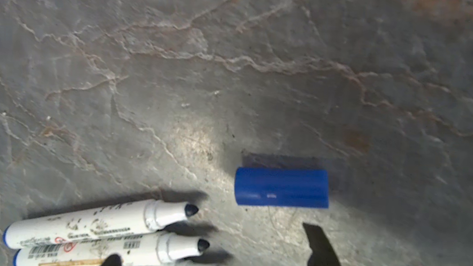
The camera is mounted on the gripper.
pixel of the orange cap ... Not in the image.
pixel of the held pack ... Not visible.
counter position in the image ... (202, 2)
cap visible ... True.
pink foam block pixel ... No pink foam block visible.
